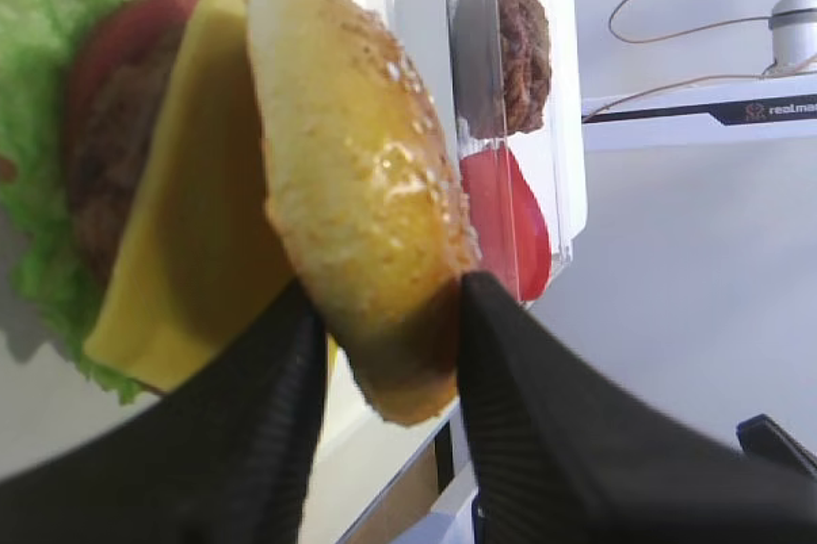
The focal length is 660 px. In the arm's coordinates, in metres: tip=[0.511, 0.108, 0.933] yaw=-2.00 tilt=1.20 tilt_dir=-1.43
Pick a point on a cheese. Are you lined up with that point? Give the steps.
Cheese: pixel (186, 252)
Going straight down, the gripper lands at: (391, 345)
Offset right in the picture ~ -0.019 m
Offset up in the picture ~ 0.017 m
Picture right, in the arm's axes = (cos(yaw), sin(yaw)) = (cos(-2.00), sin(-2.00)) = (-0.416, -0.909)
Picture up, in the arm's axes = (-sin(yaw), cos(yaw)) = (0.909, -0.416)
Move = offset right * picture right + offset up * picture up = -0.019 * (-0.416, -0.909) + 0.017 * (0.909, -0.416) = (0.023, 0.010) m
Target = tip + move = (0.511, 0.108) + (0.023, 0.010) = (0.534, 0.118) m
Length of the move = sqrt(0.023**2 + 0.010**2) = 0.025 m
Lined up (within 0.02 m)? 0.025 >= 0.02, so no
